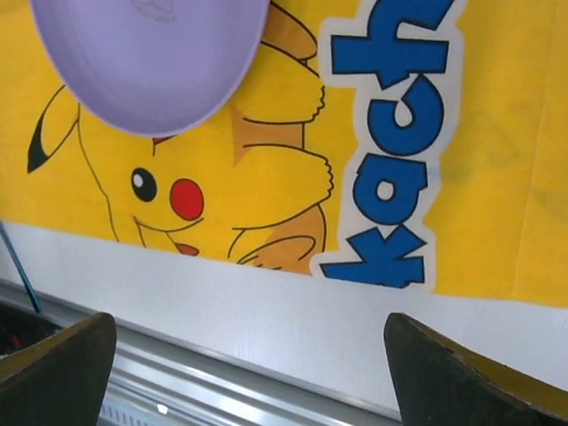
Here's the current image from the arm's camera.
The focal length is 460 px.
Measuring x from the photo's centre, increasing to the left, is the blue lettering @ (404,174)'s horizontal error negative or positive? negative
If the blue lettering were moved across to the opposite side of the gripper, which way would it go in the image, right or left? left
